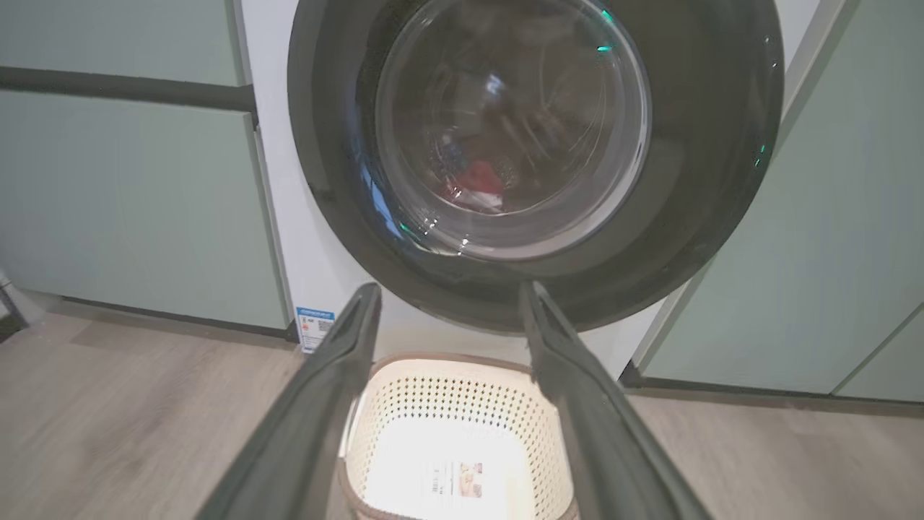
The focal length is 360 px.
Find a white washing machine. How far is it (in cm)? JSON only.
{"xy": [486, 188], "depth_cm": 49.1}
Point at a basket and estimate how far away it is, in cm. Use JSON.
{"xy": [453, 456], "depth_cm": 56.8}
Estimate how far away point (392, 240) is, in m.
0.491
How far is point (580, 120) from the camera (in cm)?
42.4
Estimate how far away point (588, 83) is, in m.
0.400
